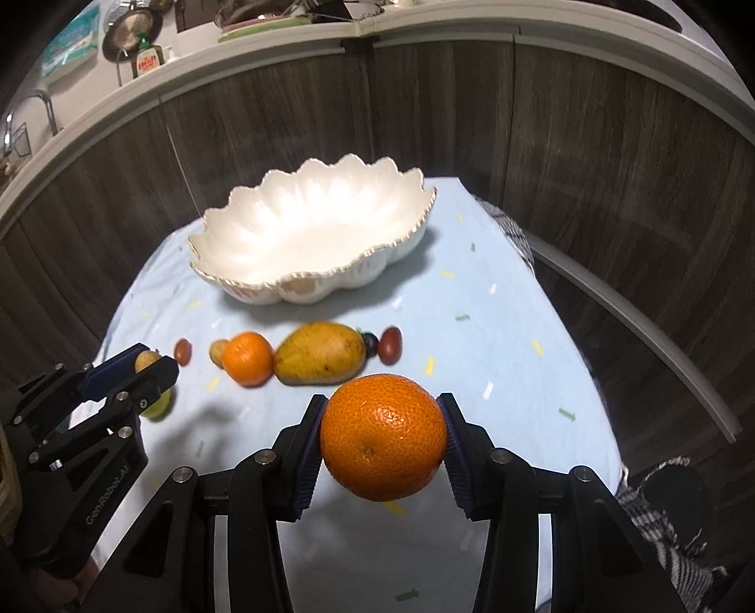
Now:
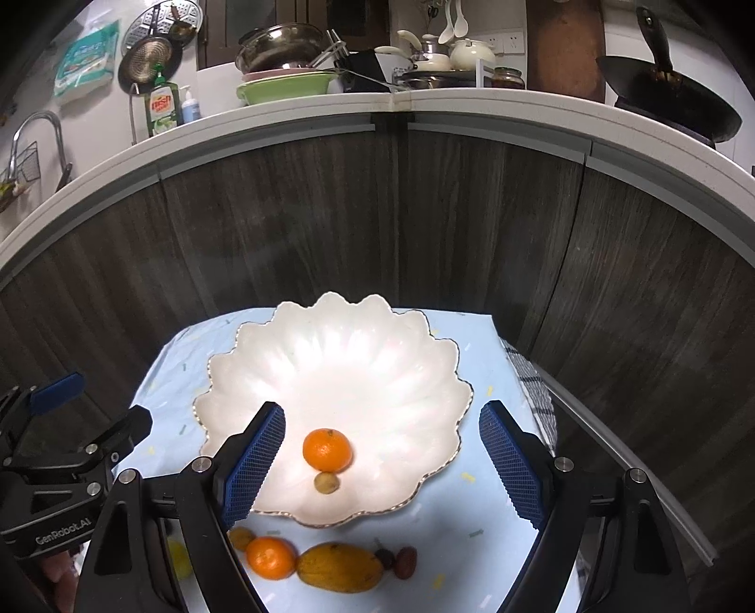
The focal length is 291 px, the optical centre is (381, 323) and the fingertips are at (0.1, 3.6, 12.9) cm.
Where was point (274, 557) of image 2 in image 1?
[249, 347]
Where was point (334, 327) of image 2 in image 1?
[315, 180]
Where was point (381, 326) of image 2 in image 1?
[357, 173]
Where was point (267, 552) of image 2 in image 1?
[242, 341]
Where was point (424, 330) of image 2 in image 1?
[394, 168]
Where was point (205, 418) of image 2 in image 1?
[198, 248]
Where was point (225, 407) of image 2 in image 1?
[217, 245]
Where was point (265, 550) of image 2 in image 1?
[240, 339]
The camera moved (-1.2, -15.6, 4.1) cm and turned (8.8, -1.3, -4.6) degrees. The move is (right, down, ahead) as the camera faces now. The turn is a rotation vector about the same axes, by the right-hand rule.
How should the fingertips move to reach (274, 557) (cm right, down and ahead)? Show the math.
Match in image 1: (249, 347)
Lens distortion: too large to triangulate
Depth by eye ~ 17.6 cm
Right of the camera ~ -9.1 cm
Down from the camera ~ 19.9 cm
Offset = (right, down, depth) - fingertips = (-9.1, 19.9, 17.6) - (0.1, 3.6, 12.9) = (-9.2, 16.3, 4.7) cm
If I closed now, would that point be between the fingertips? no
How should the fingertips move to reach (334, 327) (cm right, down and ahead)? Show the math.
Match in image 1: (315, 180)
Lens distortion: too large to triangulate
Depth by eye ~ 38.5 cm
Right of the camera = (x - centre x) * depth / focal length = (334 - 381) * 38.5 / 291 = -6.2 cm
Down from the camera = (y - centre y) * depth / focal length = (327 - 323) * 38.5 / 291 = 0.5 cm
Offset = (right, down, depth) - fingertips = (-6.2, 0.5, 38.5) - (0.1, 3.6, 12.9) = (-6.3, -3.1, 25.6) cm
If I closed now, would that point be between the fingertips? no
